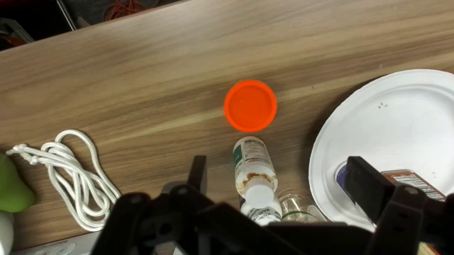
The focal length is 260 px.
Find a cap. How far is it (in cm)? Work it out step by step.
Location: (249, 103)
Endpoints: (224, 105), (276, 105)
Size in the image = 276 - 224 = 52 px
True size ≈ 5.0 cm
Distance = focal length * true size / size in the image = 260 * 5.0 / 52 = 25.0 cm
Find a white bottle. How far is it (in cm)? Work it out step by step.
Location: (256, 178)
Endpoints: (235, 177), (273, 167)
Size in the image = sqrt((273 - 235)^2 + (177 - 167)^2) = 39 px
True size ≈ 3.8 cm
Distance = focal length * true size / size in the image = 260 * 3.8 / 39 = 25.3 cm
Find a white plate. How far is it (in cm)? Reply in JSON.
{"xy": [388, 126], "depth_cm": 31.4}
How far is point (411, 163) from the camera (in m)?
0.332
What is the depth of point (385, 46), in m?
0.282
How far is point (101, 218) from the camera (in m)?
0.357
